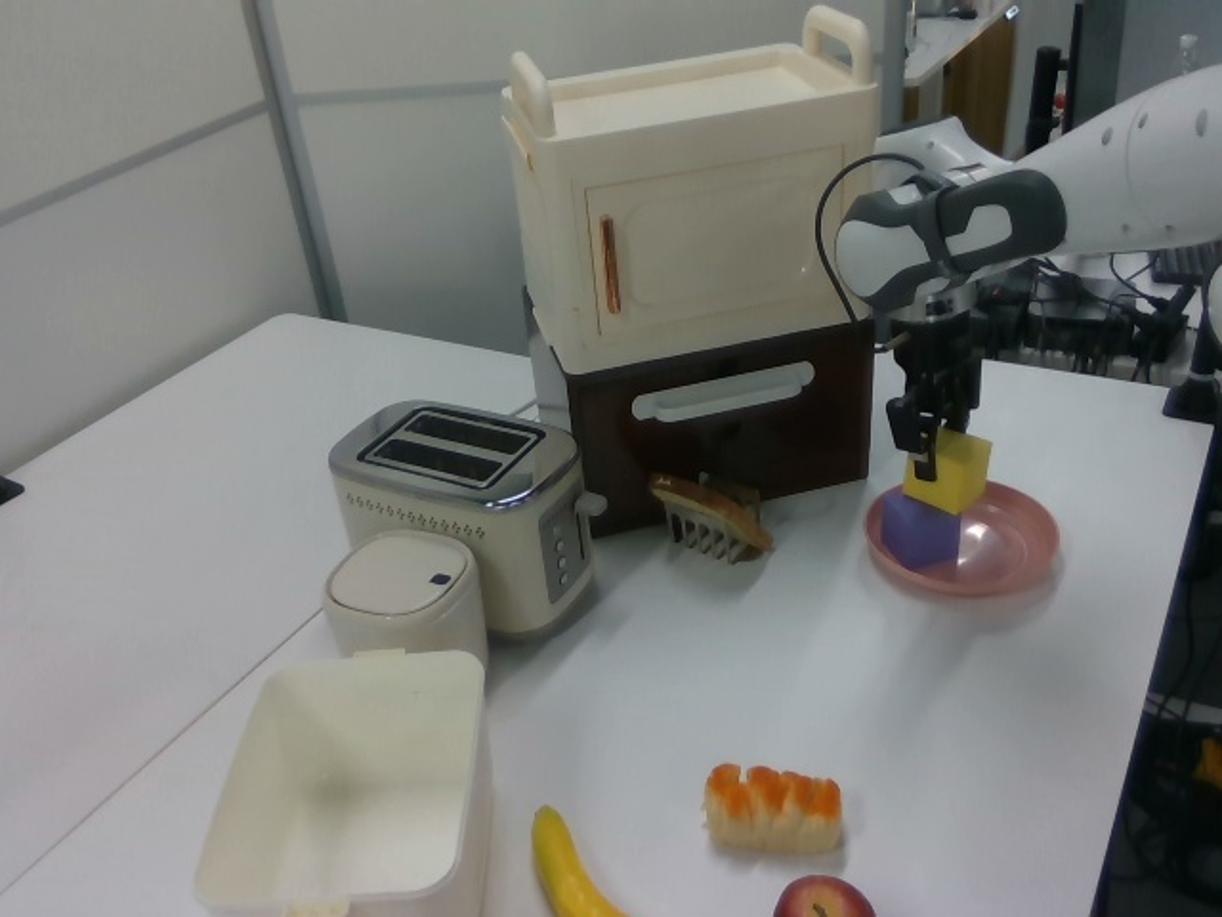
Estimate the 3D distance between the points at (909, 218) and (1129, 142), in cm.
19.6
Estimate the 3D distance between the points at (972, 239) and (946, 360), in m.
0.275
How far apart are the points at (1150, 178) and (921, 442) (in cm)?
45.0
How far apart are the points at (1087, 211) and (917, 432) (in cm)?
38.3
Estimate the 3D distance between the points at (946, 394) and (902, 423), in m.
0.054
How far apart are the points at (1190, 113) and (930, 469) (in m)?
0.528
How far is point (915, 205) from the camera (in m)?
0.911
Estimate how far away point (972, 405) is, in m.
1.212
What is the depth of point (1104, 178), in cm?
77.2
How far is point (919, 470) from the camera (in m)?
1.188
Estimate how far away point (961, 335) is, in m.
1.121
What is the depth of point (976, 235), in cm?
85.8
